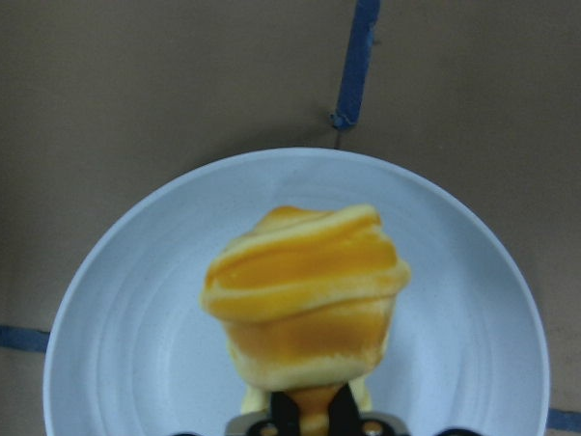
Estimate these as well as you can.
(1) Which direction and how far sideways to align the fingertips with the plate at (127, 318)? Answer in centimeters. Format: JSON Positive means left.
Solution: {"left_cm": 7.4}
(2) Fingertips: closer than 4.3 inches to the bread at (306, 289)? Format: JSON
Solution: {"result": true}
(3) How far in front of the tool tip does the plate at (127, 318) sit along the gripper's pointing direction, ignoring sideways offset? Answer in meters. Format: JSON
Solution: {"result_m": 0.031}
